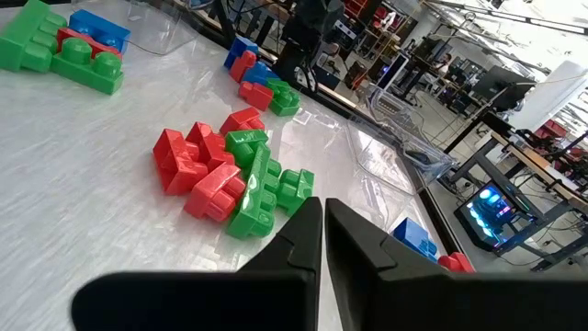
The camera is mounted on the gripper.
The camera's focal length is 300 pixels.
What's the camera depth reading for the spot at [436, 116], in inches?
179.9 in
I'm wondering how far the spot at [456, 184] is from the spot at [213, 142]. Give it in inches.
163.5 in
Could you estimate how far the spot at [213, 142] is from the camera, in inches?
12.9 in
Determine the distance from the spot at [90, 183] to the spot at [480, 50]. Give it in inches.
213.9 in
Out of the spot at [456, 184] and the spot at [90, 183], which is closer in?
the spot at [90, 183]
How much larger is the depth of the spot at [480, 50] than that of the spot at [80, 301], in inches?
173.2 in
What distance separates the spot at [261, 125] from the camera, in inches?
16.8 in
